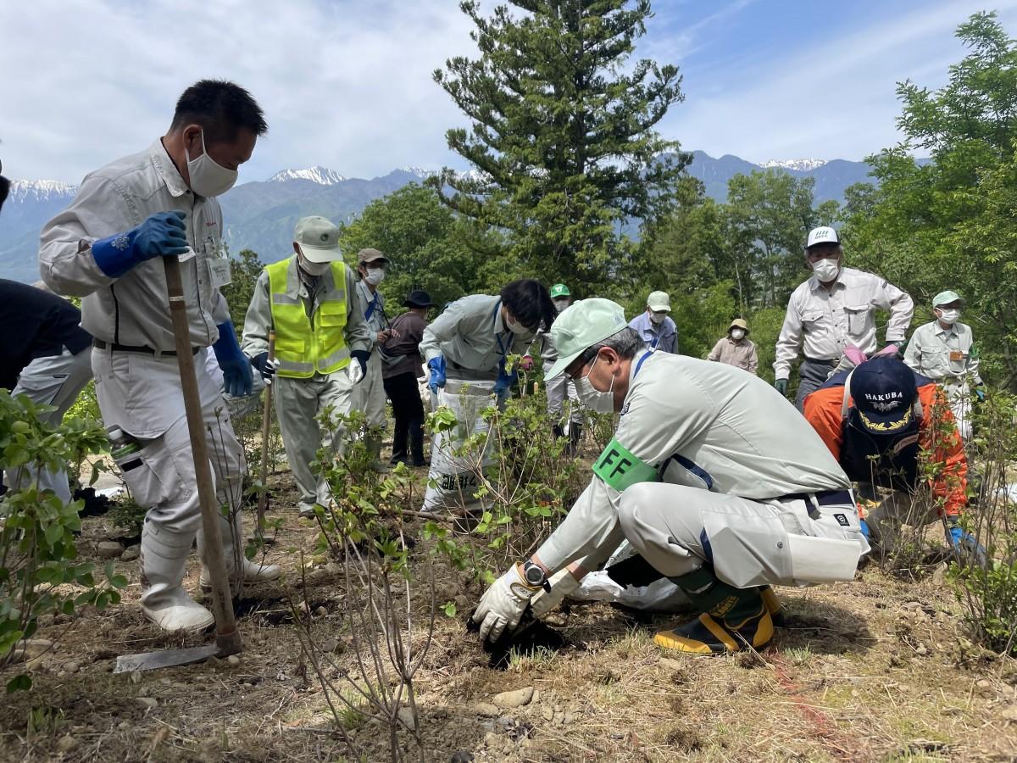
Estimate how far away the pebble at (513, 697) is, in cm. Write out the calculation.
Edge pixels: (491, 701), (534, 693)
Actual span ≈ 14.1 cm
Apparent span = sqrt((534 - 491)^2 + (701 - 693)^2) = 44 px
Focal length ≈ 700 px
Distance = focal length * actual span / apparent span = 700 * 14.1 / 44 = 224.3 cm
